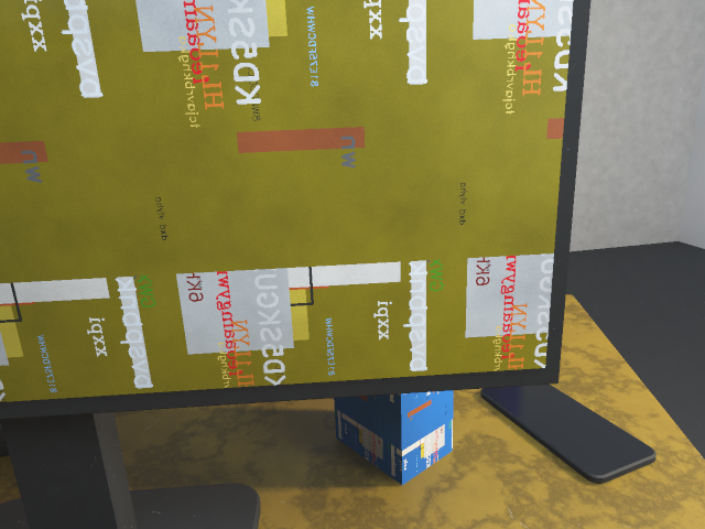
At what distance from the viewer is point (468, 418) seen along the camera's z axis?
1.660 feet

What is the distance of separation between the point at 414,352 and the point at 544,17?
0.187m

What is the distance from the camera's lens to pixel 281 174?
0.260 meters

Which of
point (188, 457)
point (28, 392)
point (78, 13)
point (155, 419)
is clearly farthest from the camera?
point (155, 419)

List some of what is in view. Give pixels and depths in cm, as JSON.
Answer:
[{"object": "phone", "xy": [572, 431], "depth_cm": 46.5}]

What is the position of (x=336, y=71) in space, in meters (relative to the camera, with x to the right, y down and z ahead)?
(-0.008, -0.095, 0.248)

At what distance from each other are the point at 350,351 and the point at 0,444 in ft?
1.283

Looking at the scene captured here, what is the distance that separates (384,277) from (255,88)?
0.388 ft

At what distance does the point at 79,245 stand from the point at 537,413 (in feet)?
1.399

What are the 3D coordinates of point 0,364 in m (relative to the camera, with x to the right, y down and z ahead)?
(-0.197, 0.056, 0.282)

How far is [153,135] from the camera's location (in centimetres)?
25.2

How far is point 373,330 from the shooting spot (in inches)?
11.33

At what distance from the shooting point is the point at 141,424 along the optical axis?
0.519m

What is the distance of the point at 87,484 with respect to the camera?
31.9 centimetres

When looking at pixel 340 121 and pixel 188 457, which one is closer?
pixel 340 121

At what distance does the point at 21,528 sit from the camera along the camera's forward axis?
0.378 m

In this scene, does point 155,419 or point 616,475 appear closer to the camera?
point 616,475

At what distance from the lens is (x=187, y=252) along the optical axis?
0.270 meters
